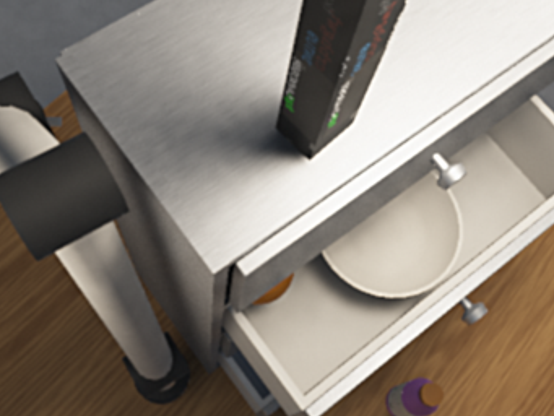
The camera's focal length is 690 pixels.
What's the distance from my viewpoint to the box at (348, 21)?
336 mm
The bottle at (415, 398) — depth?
921 mm
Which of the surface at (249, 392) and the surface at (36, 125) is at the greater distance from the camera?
the surface at (249, 392)
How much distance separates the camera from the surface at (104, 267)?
517 mm
